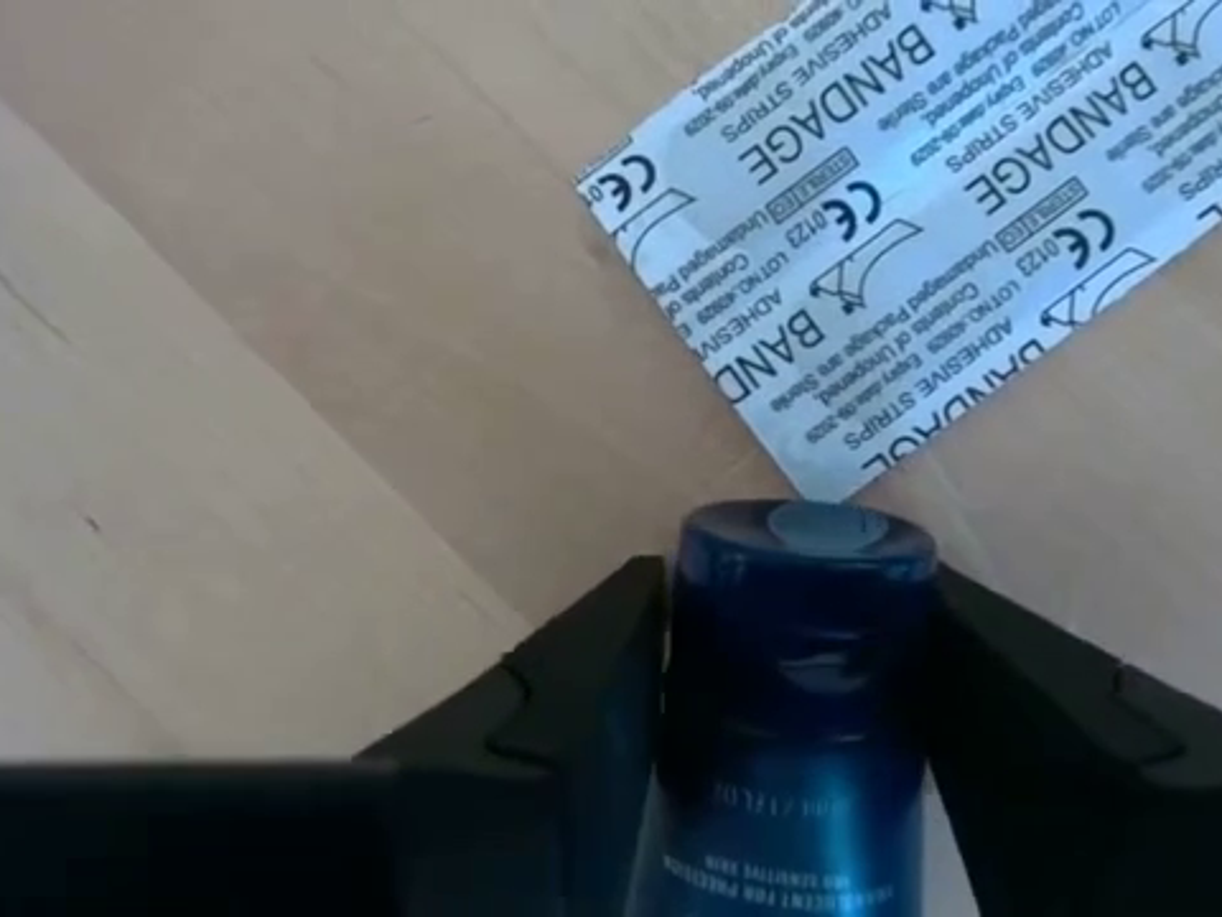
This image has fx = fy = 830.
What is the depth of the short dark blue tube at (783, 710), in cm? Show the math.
Actual span ≈ 2.7 cm
Edges: (665, 704), (917, 718)
Span in the image = √((917 − 665)² + (718 − 704)²) = 252 px
Distance = focal length × actual span / span in the image = 830 × 2.7 / 252 = 8.9 cm
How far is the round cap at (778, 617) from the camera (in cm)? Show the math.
Actual span ≈ 2.7 cm
Edges: (674, 612), (923, 626)
Span in the image = √((923 − 674)² + (626 − 612)²) = 249 px
Distance = focal length × actual span / span in the image = 830 × 2.7 / 249 = 9.0 cm
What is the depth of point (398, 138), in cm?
11.1
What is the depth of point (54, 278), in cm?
11.4
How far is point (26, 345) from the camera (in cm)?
11.4
